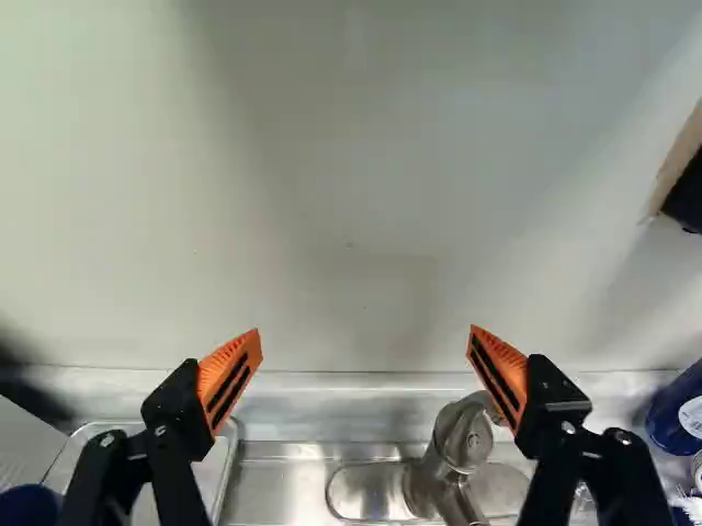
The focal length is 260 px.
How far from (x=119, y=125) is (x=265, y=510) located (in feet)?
1.369

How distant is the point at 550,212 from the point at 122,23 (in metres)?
0.302

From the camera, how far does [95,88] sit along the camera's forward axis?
15.4cm

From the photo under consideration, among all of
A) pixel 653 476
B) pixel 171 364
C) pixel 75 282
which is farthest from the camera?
pixel 171 364

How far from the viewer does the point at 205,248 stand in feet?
0.752

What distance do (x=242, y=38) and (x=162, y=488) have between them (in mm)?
208

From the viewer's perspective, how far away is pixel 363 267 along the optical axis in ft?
0.799

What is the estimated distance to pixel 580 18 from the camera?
13.5 cm

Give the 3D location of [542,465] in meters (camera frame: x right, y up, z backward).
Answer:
(0.064, -0.068, -0.091)

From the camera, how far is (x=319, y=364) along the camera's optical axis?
34.5 centimetres

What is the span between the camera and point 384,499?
12.65 inches

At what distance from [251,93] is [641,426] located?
626 millimetres

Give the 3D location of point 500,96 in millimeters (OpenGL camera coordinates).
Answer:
(85, 108, -159)

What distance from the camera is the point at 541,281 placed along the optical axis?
0.253 metres

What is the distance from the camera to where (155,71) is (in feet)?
0.494

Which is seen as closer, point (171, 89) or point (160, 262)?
point (171, 89)

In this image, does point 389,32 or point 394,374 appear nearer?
point 389,32

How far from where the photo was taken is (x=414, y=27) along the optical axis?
0.458 feet

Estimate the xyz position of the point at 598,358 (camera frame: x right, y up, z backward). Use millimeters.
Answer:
(313, -113, -343)

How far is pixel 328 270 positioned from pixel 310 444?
0.280 meters

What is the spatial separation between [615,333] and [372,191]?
1.122ft

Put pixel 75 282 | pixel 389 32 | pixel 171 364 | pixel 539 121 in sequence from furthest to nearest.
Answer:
pixel 171 364 → pixel 75 282 → pixel 539 121 → pixel 389 32

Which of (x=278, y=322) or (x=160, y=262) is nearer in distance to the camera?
(x=160, y=262)
